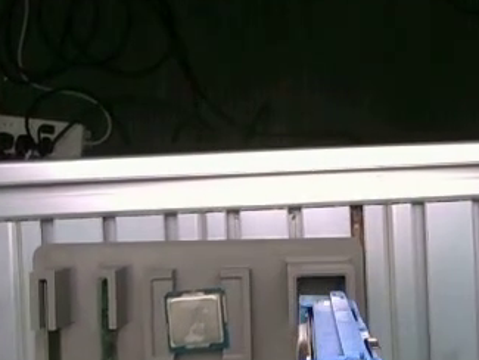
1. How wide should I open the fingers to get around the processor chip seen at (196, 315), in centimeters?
roughly 3.7 centimeters
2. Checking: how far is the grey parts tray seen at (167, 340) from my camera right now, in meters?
roughly 0.354 meters
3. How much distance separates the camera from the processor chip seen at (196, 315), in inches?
roughly 13.8 inches
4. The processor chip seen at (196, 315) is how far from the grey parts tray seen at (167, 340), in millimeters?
roughly 25 millimeters
